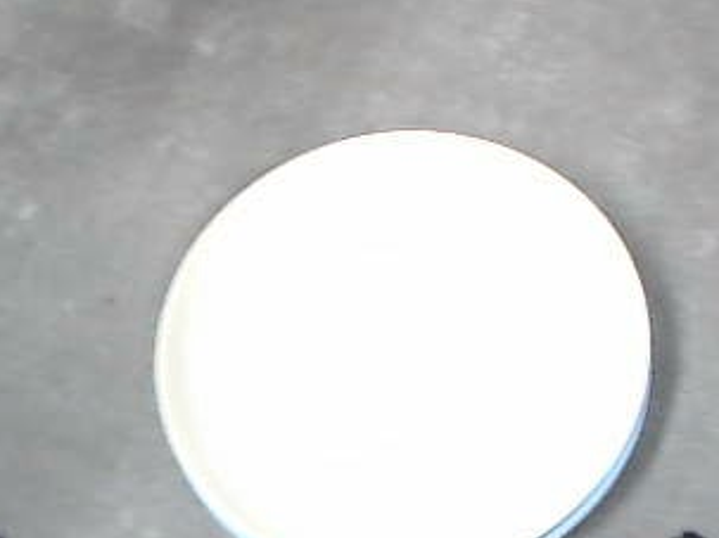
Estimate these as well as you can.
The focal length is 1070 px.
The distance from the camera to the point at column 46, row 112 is 59 centimeters.
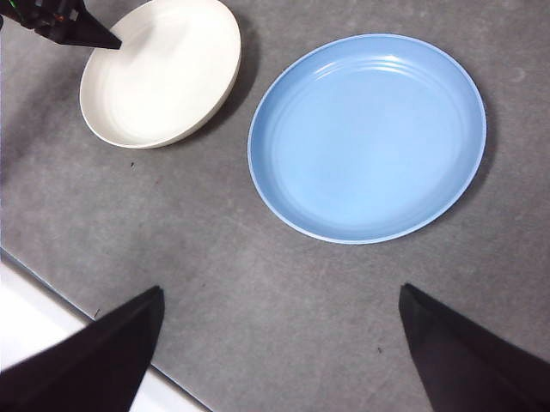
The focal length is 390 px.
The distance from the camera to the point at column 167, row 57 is 45 centimeters.
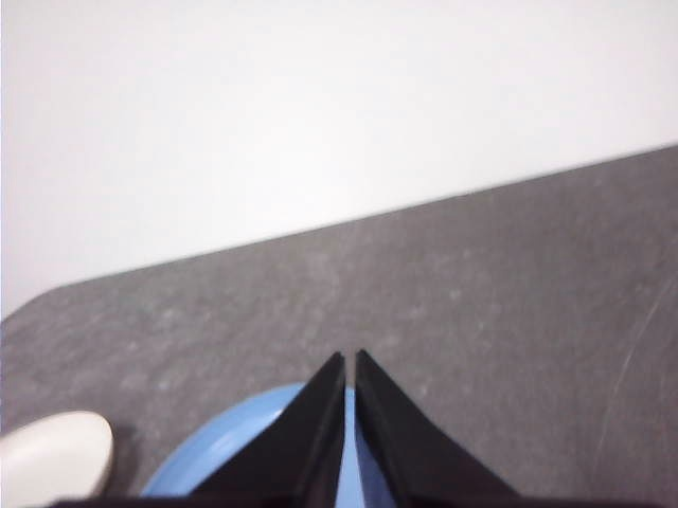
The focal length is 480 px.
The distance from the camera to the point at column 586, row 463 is 29 centimeters.
